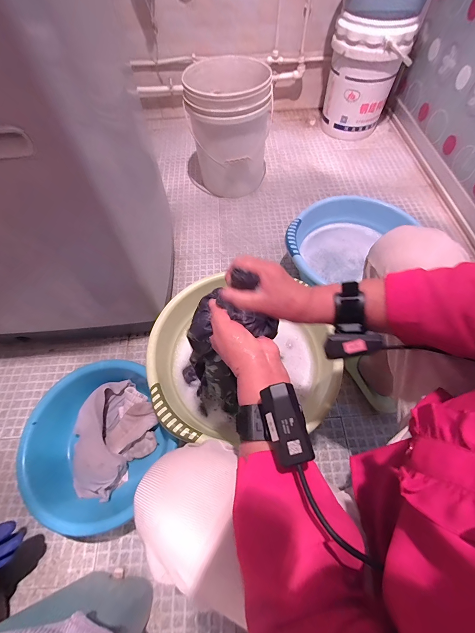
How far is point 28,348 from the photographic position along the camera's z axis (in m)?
0.846

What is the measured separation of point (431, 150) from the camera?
1.136 meters

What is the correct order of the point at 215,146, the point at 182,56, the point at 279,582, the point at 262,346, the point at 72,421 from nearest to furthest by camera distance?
1. the point at 279,582
2. the point at 262,346
3. the point at 72,421
4. the point at 215,146
5. the point at 182,56

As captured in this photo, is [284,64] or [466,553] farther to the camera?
[284,64]

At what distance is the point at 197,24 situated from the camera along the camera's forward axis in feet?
3.823

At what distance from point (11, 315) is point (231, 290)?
2.088 feet

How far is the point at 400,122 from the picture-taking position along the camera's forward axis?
4.259ft

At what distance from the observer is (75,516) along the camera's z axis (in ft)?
1.835

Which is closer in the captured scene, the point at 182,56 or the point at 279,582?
the point at 279,582

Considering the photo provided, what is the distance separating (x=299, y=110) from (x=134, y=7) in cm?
81.9

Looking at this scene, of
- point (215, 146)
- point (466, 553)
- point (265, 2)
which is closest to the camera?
point (466, 553)

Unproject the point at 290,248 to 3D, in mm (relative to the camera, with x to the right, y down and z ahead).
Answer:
(153, -196, 799)

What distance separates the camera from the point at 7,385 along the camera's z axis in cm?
79.2

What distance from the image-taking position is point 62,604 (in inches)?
18.99

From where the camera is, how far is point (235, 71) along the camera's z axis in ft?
3.142

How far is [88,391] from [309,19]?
164.5cm

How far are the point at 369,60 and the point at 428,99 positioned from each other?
312 millimetres

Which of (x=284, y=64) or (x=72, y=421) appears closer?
(x=72, y=421)

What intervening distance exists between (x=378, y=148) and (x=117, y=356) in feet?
4.651

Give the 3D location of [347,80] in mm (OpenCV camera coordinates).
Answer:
(445, -954, 1127)

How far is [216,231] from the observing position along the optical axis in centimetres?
107.1

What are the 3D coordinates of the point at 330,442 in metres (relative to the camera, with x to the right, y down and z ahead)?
(0.234, 0.318, 0.702)

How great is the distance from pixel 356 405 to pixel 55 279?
80.2 cm
